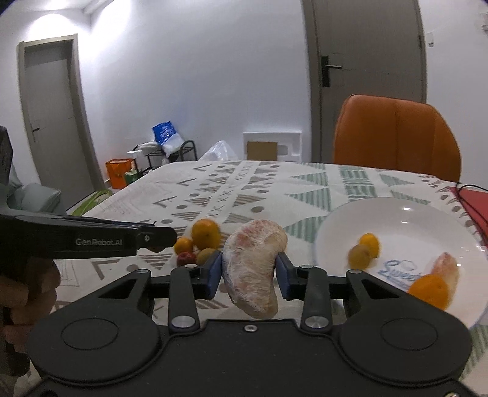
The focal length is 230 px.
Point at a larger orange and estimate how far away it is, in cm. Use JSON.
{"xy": [206, 232], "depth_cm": 25.5}
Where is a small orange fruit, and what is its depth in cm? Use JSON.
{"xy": [183, 244], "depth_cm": 25.5}
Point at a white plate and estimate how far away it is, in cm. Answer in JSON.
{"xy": [414, 233], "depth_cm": 23.0}
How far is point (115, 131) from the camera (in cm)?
217.2
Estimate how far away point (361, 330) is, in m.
0.049
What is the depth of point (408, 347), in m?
0.038
